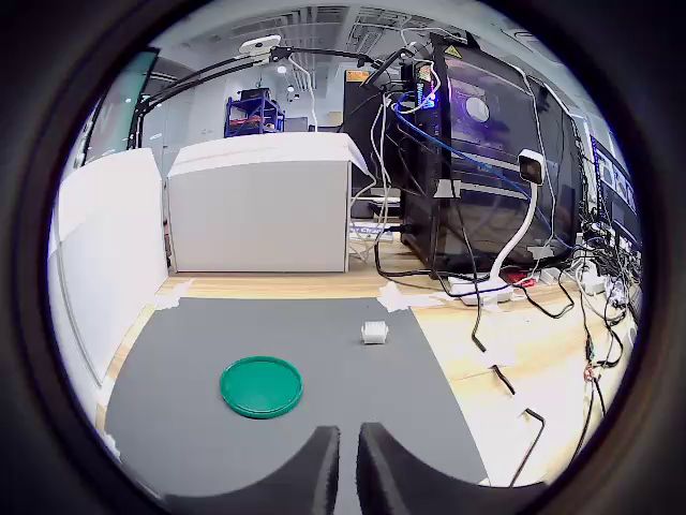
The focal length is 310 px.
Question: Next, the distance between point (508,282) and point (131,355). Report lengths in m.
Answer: 0.634 m

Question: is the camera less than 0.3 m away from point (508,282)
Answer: no

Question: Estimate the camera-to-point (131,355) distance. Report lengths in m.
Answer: 0.261 m

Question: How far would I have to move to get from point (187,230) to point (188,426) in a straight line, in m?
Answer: 0.378 m

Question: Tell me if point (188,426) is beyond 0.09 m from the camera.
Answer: yes

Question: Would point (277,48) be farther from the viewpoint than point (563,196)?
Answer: no

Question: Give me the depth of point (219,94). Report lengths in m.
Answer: 3.533 m

